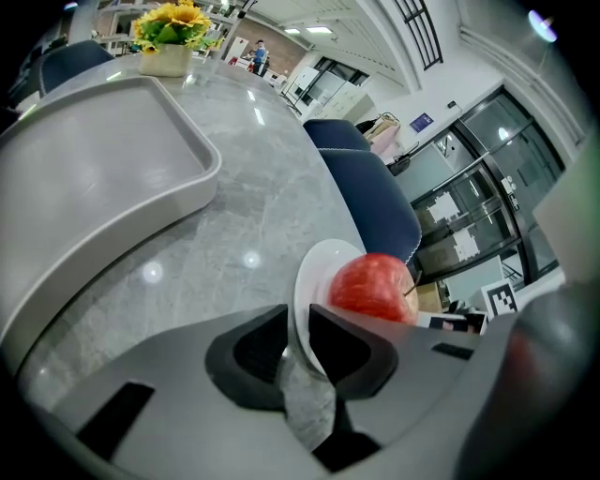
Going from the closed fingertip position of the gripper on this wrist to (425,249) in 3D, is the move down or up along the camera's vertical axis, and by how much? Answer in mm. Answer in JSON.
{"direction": "down", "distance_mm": 196}

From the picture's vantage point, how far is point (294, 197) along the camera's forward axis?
0.188 meters

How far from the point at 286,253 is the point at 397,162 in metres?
3.059

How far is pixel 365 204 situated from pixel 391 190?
2.87 inches

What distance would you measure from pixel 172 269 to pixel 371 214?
0.351m

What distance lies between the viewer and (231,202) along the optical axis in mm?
130

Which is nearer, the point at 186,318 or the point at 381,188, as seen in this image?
the point at 186,318

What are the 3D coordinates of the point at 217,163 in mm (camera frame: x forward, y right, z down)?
(100, -66, -61)

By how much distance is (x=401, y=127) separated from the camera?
6.854 feet

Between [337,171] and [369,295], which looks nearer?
[369,295]

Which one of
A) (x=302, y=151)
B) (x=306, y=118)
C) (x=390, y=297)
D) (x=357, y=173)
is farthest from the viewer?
(x=306, y=118)

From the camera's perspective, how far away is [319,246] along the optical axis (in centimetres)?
16.6

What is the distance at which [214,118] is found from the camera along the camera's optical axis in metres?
0.165

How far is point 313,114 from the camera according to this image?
342.8 centimetres

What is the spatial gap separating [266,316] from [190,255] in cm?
7.2

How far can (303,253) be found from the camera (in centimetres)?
15.5

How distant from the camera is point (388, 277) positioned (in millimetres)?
108

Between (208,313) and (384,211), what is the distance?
1.157 ft

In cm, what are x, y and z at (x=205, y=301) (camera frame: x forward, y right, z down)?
(8.5, -6.5, 4.5)

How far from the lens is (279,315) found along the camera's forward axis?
0.094 metres

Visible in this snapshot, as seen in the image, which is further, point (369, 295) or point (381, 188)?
point (381, 188)

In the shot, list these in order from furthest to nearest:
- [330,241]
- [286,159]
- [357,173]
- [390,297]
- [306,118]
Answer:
[306,118], [357,173], [286,159], [330,241], [390,297]

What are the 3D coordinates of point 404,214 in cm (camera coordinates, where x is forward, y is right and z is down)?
(26.9, 23.6, -5.3)

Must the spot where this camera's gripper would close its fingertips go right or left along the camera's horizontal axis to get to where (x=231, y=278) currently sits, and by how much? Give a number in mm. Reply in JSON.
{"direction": "left", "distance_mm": 60}

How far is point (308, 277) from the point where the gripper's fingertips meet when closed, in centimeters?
3.2

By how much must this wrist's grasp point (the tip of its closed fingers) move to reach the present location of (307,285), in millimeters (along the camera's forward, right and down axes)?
(27, 2, -6)

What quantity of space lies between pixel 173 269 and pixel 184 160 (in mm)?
99
